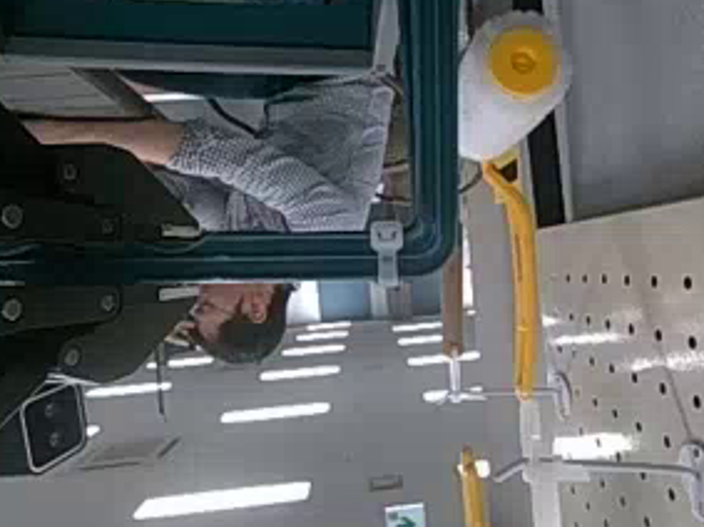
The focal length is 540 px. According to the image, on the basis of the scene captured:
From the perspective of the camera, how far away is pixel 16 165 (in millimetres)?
111

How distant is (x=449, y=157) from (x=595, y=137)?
33.3 cm

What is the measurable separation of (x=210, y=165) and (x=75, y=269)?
0.92 metres

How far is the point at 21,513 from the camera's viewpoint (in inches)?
134.65

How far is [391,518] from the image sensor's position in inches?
120.44

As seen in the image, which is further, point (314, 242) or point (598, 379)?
point (598, 379)

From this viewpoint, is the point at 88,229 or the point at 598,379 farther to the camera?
the point at 598,379

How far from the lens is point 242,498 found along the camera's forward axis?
3279 millimetres

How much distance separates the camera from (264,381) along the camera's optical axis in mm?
3780

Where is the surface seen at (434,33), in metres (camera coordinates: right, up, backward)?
(0.016, 0.046, -0.106)

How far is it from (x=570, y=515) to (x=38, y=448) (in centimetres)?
38.4

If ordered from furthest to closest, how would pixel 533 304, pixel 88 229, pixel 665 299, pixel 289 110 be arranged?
pixel 289 110
pixel 665 299
pixel 533 304
pixel 88 229

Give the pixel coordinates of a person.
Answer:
[259, 165]

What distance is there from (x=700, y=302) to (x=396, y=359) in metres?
3.56

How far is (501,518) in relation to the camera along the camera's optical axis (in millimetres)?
2570

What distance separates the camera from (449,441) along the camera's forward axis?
330.3 centimetres

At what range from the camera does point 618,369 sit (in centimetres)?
31.9

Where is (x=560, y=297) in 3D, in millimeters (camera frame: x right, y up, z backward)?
(163, -26, -405)
